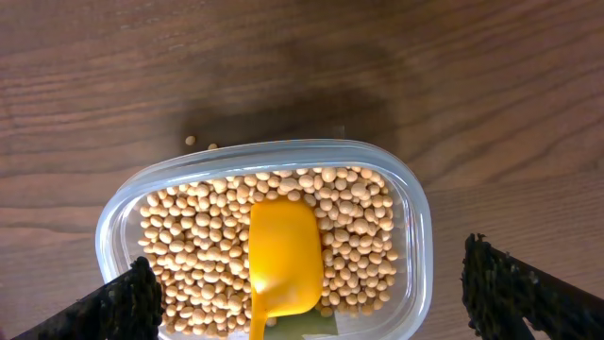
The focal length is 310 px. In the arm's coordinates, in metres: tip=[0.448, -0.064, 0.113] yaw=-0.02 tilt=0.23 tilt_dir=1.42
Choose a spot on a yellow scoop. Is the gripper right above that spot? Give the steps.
Yellow scoop: pixel (286, 263)
Where the gripper would land: (296, 212)
Error right in the image ≈ -0.006 m
Error up in the image ≈ -0.023 m
Image right, in the arm's axes = (cos(yaw), sin(yaw)) = (cos(-0.02), sin(-0.02)) = (1.000, -0.020)
Image up, in the arm's axes = (-sin(yaw), cos(yaw)) = (0.020, 1.000)
Move = error right · image right + error up · image up = -0.006 · (1.000, -0.020) + (-0.023) · (0.020, 1.000) = (-0.006, -0.023) m
New position = tip + move = (0.448, -0.064) + (-0.006, -0.023) = (0.442, -0.087) m
Distance to move = √((-0.006)² + (-0.023)²) = 0.024 m
Lined up (within 0.02 m)? 0.024 ≥ 0.02, so no
